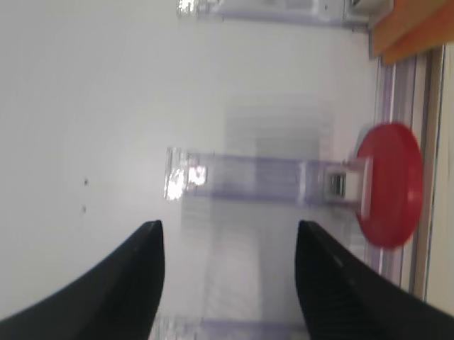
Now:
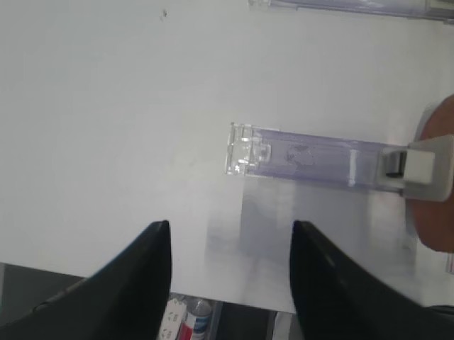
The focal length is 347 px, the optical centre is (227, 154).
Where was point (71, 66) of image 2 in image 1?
out of view
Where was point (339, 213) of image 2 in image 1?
out of view
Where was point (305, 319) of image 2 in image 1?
on the gripper
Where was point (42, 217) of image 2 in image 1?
out of view
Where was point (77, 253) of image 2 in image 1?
out of view
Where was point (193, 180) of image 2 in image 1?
out of view
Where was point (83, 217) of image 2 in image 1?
out of view
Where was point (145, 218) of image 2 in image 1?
out of view
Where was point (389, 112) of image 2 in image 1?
hidden
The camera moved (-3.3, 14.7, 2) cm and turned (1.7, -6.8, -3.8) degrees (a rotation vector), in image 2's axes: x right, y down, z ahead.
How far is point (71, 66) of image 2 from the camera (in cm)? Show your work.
Match in image 1: out of view, so can't triangulate
Estimated depth ≈ 26.1 cm
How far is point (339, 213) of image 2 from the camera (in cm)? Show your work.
Match in image 1: out of view, so can't triangulate
Estimated depth ≈ 24.3 cm
